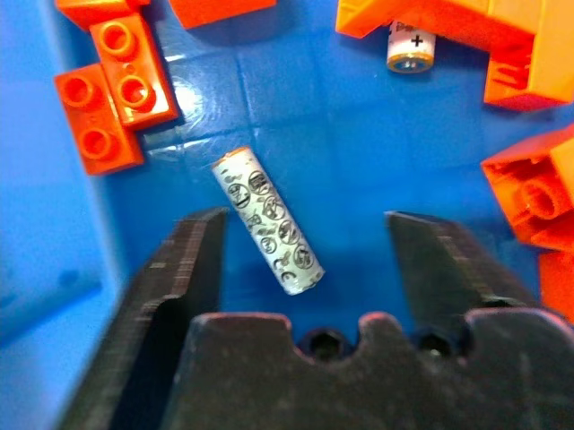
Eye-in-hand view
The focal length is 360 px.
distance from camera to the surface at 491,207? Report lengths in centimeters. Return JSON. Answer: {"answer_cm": 12.2}
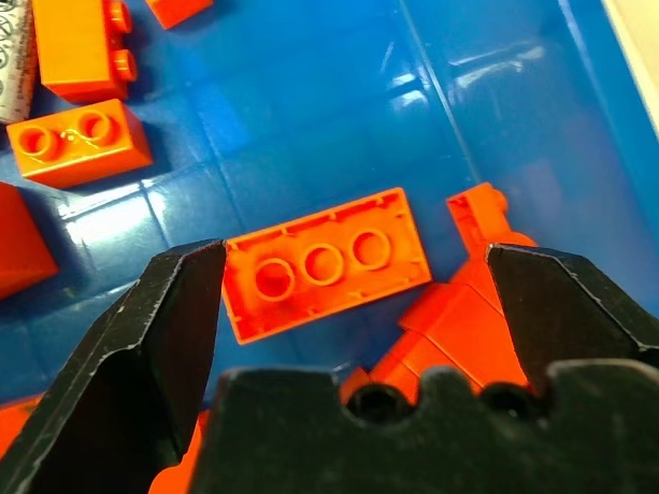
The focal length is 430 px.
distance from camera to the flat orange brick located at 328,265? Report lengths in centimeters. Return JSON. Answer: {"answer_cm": 12.9}
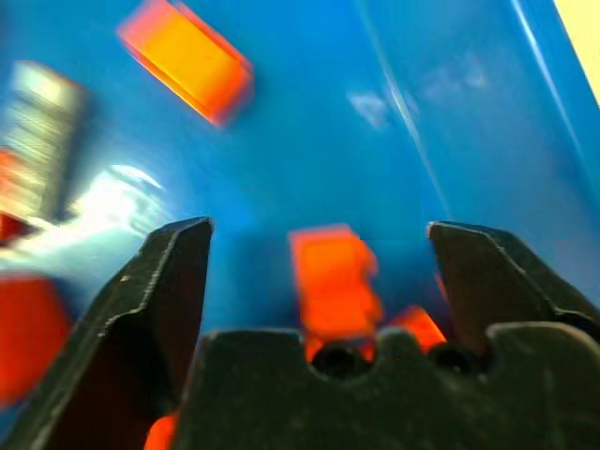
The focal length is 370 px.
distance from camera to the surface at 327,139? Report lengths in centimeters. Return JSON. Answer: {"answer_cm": 13.7}
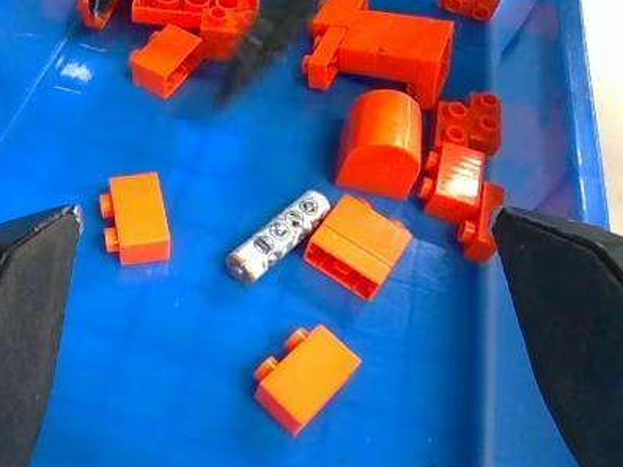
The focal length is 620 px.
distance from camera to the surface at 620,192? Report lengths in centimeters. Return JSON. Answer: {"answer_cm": 29.8}
